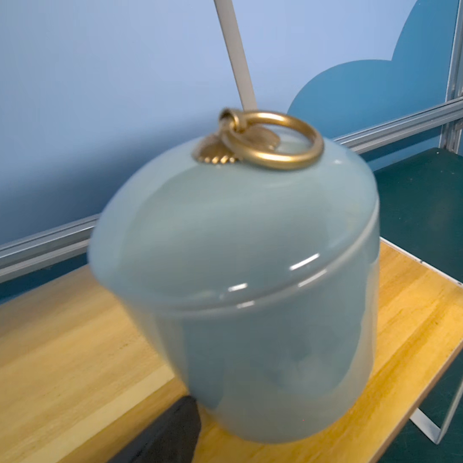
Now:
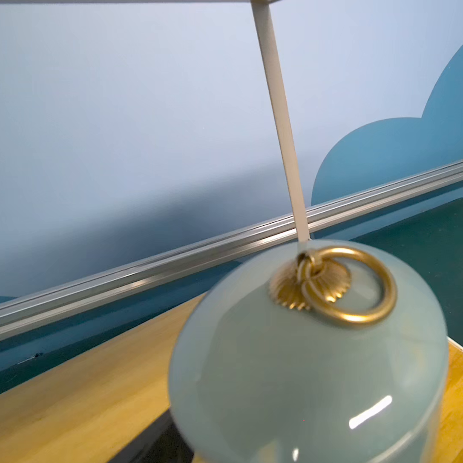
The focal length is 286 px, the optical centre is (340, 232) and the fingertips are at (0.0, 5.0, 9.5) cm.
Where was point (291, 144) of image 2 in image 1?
[247, 76]
